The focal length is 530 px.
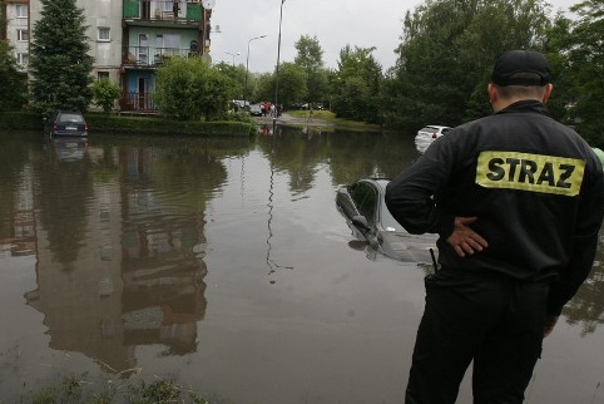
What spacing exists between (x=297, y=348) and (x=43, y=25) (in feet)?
103

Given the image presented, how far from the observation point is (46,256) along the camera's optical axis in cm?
718

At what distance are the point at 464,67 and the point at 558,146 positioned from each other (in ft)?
129

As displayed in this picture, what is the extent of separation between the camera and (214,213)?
10845 millimetres

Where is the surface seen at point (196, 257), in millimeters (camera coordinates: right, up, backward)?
(-1602, -835, -7735)

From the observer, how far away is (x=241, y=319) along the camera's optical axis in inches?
225

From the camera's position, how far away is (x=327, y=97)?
231 feet

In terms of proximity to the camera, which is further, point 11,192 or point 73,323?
point 11,192

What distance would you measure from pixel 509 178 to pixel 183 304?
433cm

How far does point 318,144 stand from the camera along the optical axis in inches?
1231

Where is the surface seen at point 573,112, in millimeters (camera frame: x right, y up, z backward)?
(11691, 3927, -24767)

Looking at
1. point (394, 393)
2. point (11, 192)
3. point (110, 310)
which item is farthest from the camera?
point (11, 192)

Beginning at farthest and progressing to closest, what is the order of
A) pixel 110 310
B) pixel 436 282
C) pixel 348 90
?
pixel 348 90
pixel 110 310
pixel 436 282

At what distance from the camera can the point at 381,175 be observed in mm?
19547

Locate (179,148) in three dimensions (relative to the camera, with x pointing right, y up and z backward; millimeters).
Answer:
(-5709, 2469, -23839)

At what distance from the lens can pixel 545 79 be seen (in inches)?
108

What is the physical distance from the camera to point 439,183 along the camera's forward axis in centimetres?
256

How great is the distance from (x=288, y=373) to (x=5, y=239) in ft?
18.6

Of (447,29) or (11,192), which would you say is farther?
(447,29)

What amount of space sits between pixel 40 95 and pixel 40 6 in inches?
286

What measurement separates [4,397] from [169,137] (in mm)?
26641

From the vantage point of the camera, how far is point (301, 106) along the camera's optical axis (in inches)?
3131

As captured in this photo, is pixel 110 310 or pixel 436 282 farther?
pixel 110 310
